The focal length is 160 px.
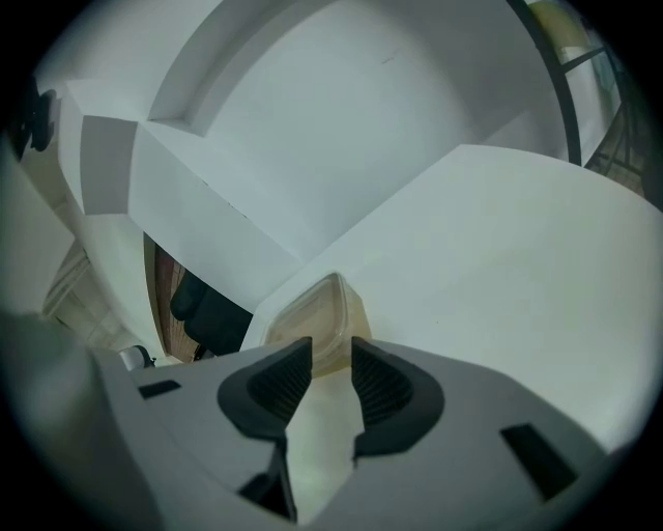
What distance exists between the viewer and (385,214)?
0.303 metres

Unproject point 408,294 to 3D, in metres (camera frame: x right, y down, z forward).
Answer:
(0.083, 0.033, 0.158)

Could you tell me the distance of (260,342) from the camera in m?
0.350

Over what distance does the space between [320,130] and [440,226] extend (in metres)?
0.441

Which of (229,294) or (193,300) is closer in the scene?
(229,294)

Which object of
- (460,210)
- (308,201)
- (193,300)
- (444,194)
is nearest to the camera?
(460,210)

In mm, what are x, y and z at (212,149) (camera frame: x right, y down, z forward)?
(-401, -385, 381)

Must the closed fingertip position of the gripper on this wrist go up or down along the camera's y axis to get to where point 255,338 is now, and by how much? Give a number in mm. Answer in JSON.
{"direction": "down", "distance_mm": 156}

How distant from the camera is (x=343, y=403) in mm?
124

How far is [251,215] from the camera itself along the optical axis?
1.257 ft

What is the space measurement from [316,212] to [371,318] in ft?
1.479

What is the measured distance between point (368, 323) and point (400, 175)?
482 millimetres

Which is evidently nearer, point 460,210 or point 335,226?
point 460,210

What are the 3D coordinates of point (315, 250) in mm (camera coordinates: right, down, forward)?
(-57, -47, 536)

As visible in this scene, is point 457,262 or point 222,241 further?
point 222,241

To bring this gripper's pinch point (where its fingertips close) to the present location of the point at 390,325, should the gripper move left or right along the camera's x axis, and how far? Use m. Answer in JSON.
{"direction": "right", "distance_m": 0.068}

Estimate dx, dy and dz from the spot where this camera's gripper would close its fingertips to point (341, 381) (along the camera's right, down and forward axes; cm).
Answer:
(1.7, 7.2, 3.8)

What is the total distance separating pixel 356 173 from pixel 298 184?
0.193 meters

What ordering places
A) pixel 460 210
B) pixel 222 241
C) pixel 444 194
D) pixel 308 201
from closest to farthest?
pixel 460 210 → pixel 444 194 → pixel 222 241 → pixel 308 201

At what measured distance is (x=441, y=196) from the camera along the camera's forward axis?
20.6cm

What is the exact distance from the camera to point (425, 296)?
0.465ft

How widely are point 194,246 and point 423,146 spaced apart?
0.814 metres

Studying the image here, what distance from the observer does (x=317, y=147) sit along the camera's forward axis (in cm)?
41.3

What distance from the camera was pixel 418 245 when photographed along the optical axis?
0.190 metres

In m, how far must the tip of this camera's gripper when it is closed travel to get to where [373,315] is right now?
0.088

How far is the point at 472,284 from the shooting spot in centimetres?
11.1

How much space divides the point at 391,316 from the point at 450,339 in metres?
0.064
